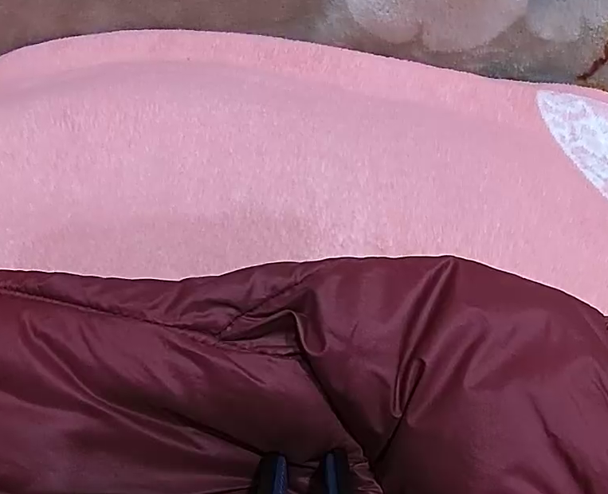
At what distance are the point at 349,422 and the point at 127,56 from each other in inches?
8.89

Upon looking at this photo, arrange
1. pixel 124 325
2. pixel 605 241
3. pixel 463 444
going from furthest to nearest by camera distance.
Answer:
pixel 605 241, pixel 124 325, pixel 463 444

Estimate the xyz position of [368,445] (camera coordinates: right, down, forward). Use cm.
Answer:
(1.4, 4.2, 9.9)

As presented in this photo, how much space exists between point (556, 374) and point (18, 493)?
128 millimetres

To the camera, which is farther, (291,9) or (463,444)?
(291,9)

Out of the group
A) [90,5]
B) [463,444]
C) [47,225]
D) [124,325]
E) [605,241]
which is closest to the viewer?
[463,444]

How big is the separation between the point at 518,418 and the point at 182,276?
9.8cm

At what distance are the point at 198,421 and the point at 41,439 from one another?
3.8 centimetres

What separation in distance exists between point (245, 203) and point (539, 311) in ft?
0.317

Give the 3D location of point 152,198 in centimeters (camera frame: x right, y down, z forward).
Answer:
(-5.1, -1.8, 16.2)

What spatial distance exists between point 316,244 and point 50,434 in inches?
3.67

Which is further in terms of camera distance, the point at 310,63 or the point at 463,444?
the point at 310,63

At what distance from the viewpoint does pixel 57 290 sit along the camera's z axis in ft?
0.395

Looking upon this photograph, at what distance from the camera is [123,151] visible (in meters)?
0.179

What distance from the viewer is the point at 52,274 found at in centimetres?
12.6

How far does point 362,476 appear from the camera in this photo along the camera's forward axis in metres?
0.097

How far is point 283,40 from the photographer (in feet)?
0.874

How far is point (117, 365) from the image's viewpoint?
10.4cm

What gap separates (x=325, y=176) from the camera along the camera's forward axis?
17.7 centimetres

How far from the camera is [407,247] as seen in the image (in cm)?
15.6

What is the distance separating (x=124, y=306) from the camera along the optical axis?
116mm

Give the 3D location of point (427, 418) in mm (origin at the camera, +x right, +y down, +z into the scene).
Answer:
(25, 34, 94)

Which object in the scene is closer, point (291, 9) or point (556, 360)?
point (556, 360)
